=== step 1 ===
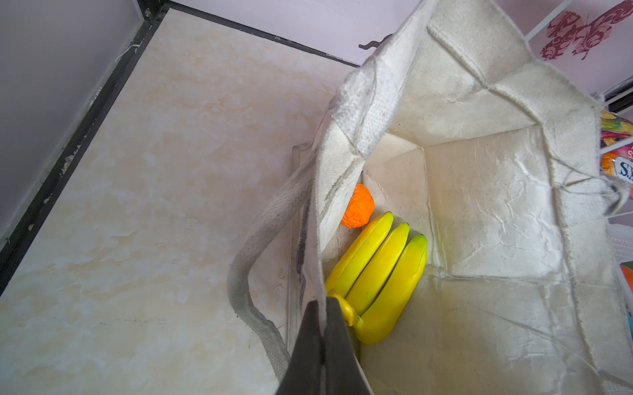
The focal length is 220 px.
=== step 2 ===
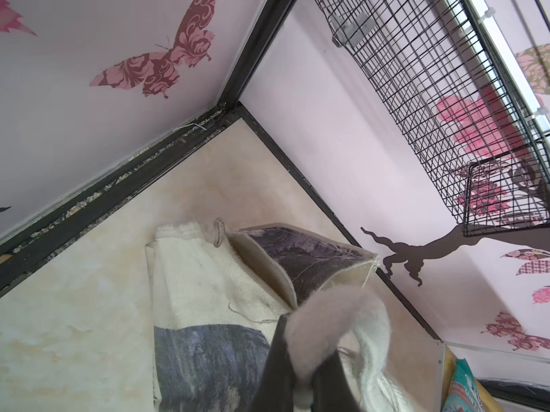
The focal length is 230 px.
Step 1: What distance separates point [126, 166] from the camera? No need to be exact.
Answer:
Roughly 31 cm
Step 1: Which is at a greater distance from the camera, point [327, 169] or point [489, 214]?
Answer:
Point [489, 214]
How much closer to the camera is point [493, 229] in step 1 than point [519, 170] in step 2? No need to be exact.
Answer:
8 cm
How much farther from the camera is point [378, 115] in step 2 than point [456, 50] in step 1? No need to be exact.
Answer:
27 cm
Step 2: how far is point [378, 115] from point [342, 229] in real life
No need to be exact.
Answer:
Roughly 32 cm
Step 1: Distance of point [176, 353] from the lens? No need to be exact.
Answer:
Roughly 25 cm
